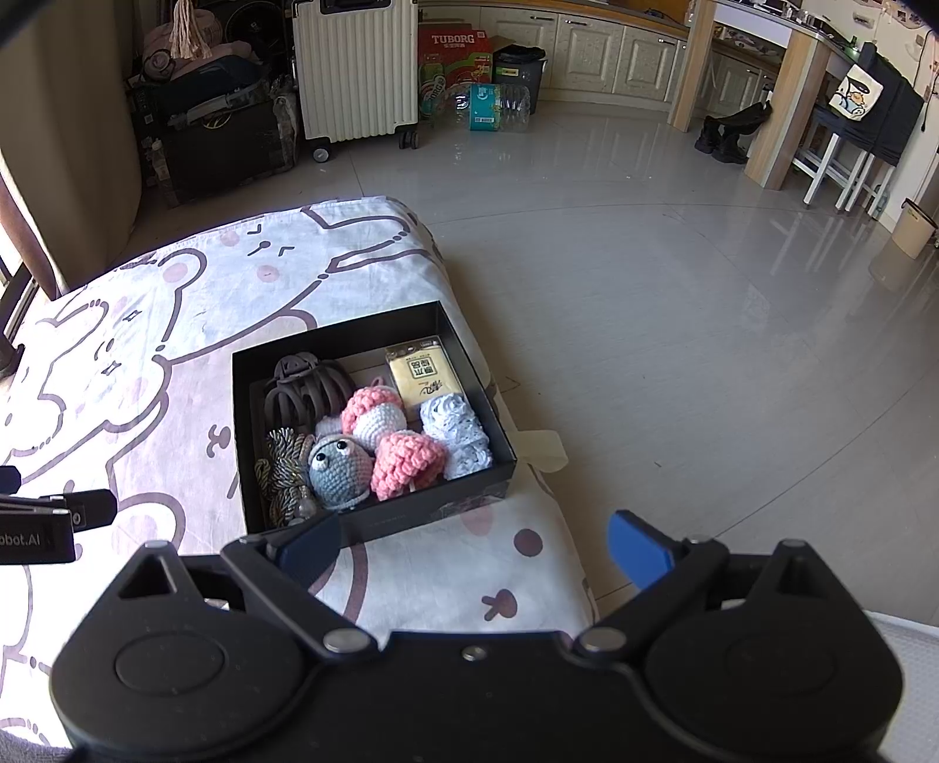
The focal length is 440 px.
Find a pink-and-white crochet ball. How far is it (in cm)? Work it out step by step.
Location: (405, 456)
Opposite edges: (372, 471), (445, 448)
Size in the image = √((445 − 372)² + (471 − 448)²) = 77 px
Actual size ≈ 5.7 cm
Distance = focal length × actual size ÷ size in the image = 440 × 5.7 ÷ 77 = 32.6 cm
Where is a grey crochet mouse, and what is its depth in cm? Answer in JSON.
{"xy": [340, 465], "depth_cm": 31.3}
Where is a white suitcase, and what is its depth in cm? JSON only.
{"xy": [357, 49], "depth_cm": 86.9}
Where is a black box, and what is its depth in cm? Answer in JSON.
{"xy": [373, 332], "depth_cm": 39.9}
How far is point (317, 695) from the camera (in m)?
0.044
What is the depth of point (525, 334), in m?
0.719
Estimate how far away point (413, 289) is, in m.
0.509
